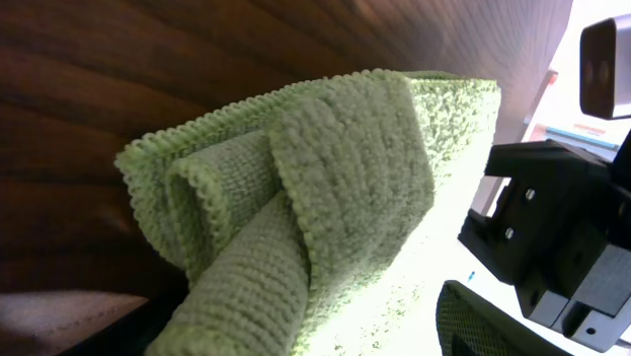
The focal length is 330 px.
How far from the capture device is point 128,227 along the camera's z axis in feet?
0.235

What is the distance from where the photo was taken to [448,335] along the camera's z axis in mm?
88

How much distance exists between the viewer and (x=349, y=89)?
2.95 inches

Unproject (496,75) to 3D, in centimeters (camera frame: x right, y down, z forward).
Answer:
(16.6, -9.4, 29.9)

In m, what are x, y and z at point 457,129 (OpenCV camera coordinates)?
(0.053, -0.018, 0.122)

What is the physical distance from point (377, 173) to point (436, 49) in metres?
0.120

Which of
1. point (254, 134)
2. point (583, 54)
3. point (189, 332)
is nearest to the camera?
point (189, 332)

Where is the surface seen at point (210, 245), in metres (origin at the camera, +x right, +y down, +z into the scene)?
(-0.023, 0.015, 0.072)

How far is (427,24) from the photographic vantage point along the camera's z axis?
0.147 metres

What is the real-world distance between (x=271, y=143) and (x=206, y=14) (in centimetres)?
2.9

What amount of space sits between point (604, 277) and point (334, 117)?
0.126 metres

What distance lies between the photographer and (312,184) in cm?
6.7

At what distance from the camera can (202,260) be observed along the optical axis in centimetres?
7.3

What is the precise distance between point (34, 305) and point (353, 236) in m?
0.065

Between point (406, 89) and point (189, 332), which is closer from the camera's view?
point (189, 332)

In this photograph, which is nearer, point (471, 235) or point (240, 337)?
point (240, 337)

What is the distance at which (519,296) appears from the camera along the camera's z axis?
148 mm

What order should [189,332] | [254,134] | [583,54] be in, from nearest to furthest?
[189,332], [254,134], [583,54]

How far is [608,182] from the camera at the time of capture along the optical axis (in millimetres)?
132

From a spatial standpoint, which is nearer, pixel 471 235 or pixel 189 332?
pixel 189 332

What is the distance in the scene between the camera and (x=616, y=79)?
14.4 centimetres

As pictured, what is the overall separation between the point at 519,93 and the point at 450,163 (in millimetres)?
426

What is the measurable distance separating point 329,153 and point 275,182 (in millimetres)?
14
